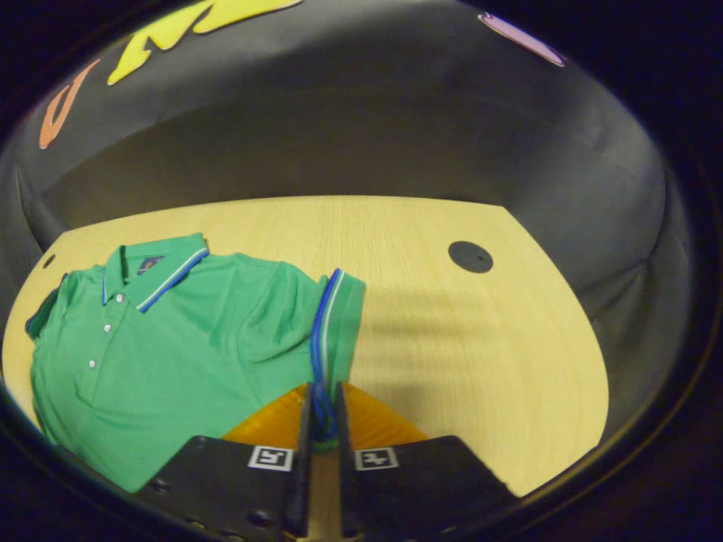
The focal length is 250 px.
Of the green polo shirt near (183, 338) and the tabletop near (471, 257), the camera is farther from the tabletop.
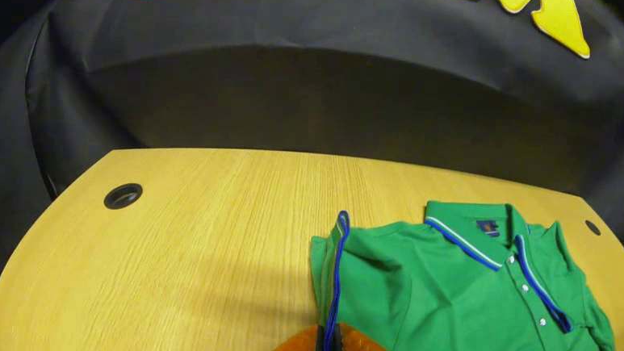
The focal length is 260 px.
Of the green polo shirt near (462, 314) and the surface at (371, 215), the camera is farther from the surface at (371, 215).
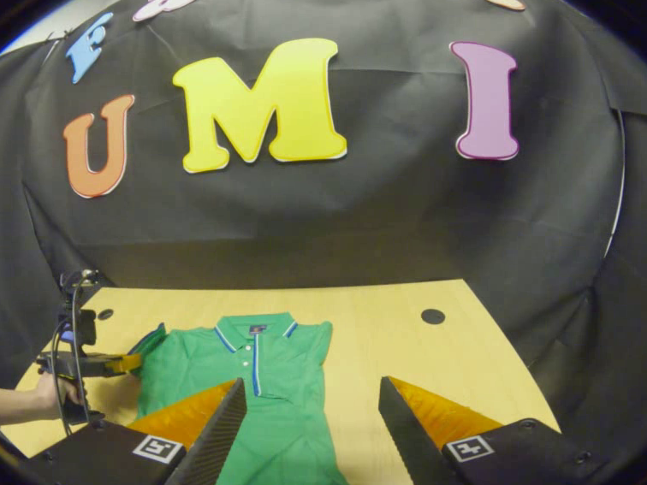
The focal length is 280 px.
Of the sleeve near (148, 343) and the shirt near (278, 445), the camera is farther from the sleeve.
